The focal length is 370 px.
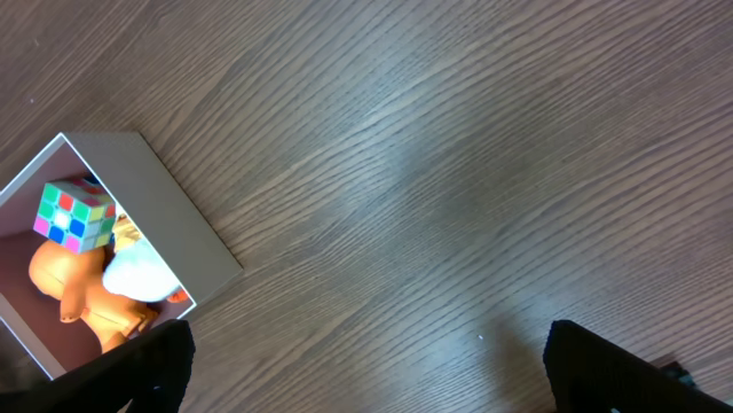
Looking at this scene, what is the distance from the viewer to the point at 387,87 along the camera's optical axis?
0.358m

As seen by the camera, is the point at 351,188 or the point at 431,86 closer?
the point at 431,86

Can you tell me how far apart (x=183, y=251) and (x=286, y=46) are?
22.2 cm

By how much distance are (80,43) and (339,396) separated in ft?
1.596

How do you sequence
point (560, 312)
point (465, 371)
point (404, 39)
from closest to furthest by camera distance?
1. point (404, 39)
2. point (560, 312)
3. point (465, 371)

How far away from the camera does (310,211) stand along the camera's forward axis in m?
0.394

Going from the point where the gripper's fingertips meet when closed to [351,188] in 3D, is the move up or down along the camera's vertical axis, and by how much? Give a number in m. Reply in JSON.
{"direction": "up", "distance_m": 0.051}

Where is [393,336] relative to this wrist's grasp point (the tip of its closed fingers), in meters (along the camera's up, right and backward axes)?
(-0.109, 0.033, -0.312)

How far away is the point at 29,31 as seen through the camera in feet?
1.326

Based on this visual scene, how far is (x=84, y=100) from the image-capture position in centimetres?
41.0

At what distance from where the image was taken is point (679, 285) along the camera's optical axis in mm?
351

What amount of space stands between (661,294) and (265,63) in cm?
44.9

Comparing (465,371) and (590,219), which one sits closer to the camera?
(590,219)

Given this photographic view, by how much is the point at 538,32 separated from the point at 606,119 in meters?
0.100

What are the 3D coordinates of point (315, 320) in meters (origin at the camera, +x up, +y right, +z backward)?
(-0.130, -0.053, -0.418)

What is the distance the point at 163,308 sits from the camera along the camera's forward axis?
0.441 meters

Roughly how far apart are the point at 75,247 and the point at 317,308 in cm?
25.8

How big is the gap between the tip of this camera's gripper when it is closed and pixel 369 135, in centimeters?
29.3

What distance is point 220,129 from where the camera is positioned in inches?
15.42

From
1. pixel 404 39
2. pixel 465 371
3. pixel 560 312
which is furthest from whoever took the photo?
pixel 465 371

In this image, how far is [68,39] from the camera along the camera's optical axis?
0.399 m

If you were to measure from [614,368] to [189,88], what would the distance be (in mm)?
422

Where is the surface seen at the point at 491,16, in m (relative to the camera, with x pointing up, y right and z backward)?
(0.169, 0.116, -0.332)

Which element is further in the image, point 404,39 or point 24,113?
point 24,113

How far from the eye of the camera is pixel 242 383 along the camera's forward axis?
0.449 meters

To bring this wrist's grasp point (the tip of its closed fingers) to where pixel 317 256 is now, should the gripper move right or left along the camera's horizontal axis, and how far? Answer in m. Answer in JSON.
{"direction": "left", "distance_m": 0.049}

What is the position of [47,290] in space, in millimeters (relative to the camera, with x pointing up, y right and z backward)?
(-92, -338, -394)
